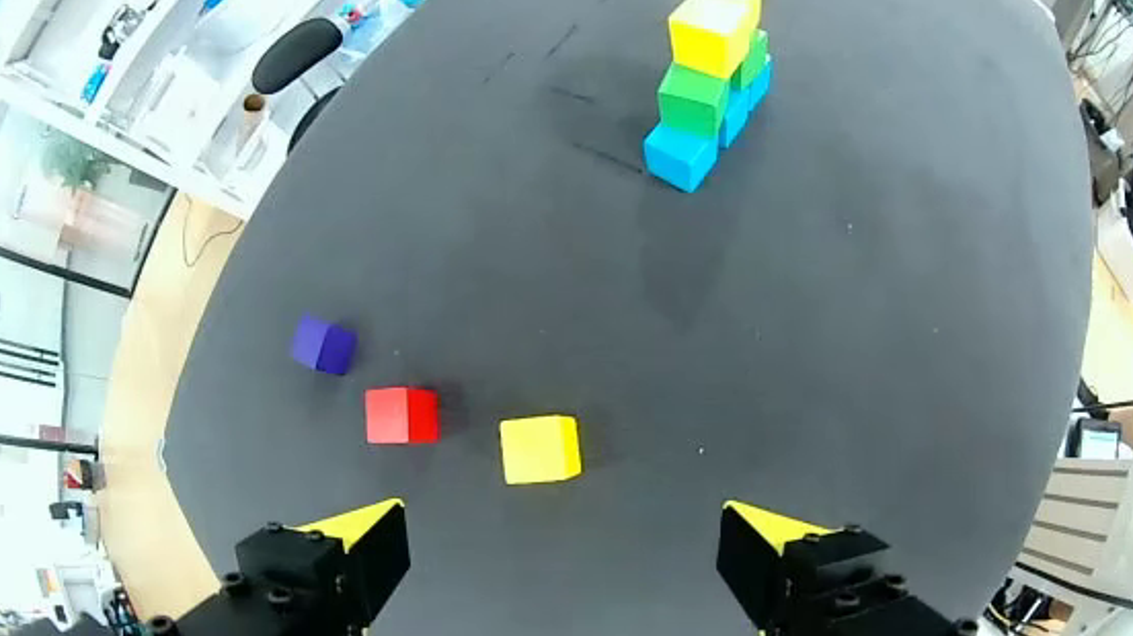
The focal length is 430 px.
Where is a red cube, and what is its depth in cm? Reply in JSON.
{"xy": [401, 413], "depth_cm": 21.8}
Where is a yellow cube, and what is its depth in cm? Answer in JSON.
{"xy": [542, 448], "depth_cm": 19.3}
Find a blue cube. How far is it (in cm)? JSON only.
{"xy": [678, 156], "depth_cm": 20.2}
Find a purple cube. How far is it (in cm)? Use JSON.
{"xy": [323, 345], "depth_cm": 24.5}
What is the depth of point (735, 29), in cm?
14.3
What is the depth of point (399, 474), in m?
0.245
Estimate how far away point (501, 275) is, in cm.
24.8
